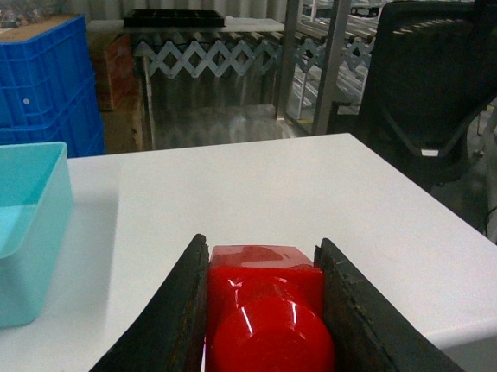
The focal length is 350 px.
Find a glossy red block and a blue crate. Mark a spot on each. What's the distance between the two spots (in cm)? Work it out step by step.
Glossy red block: pixel (265, 326), depth ≈ 7.1 cm
Blue crate: pixel (2, 85), depth ≈ 63.7 cm
Difference in the image plane ≈ 46.1 cm
Depth difference = 63.7 − 7.1 = 56.6 cm
Distance = √(difference in the image plane² + depth difference²) = √(46.1² + 56.6²) = 73.0 cm
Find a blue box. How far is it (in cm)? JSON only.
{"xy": [31, 192], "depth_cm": 53.0}
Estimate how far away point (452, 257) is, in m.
0.472
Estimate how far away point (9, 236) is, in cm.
48.1
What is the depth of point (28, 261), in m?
0.348
